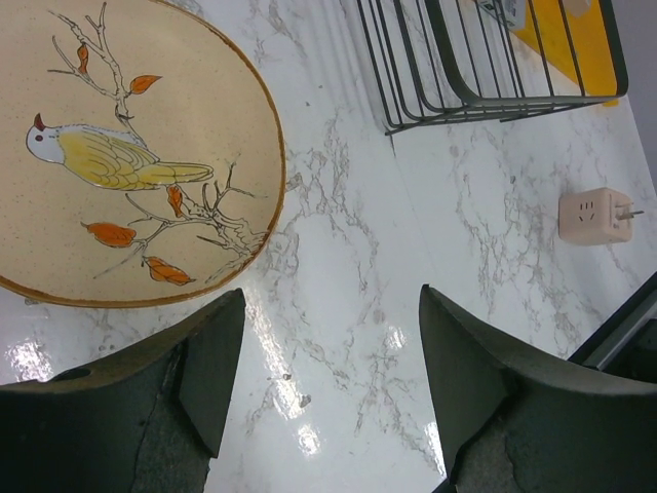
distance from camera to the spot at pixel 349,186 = 34.6 cm
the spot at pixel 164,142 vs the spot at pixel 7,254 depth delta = 5.5 cm
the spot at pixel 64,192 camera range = 23.2 cm
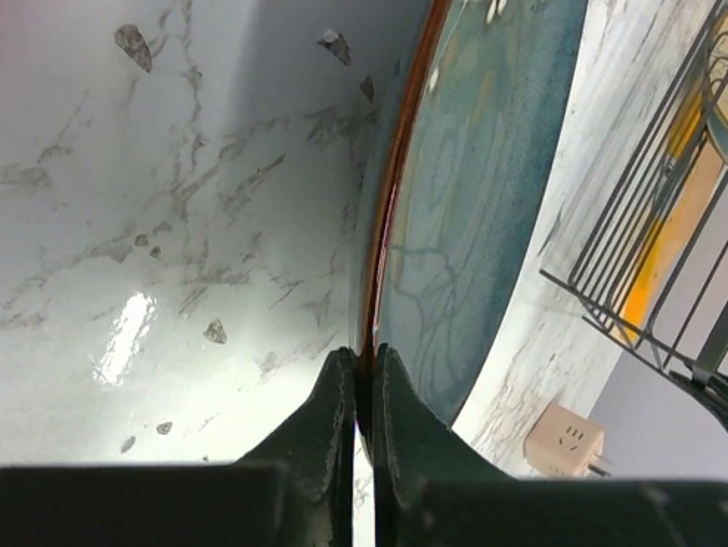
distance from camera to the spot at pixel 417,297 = 19.8 cm
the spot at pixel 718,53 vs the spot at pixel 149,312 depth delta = 33.0 cm
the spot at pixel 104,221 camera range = 13.5 cm
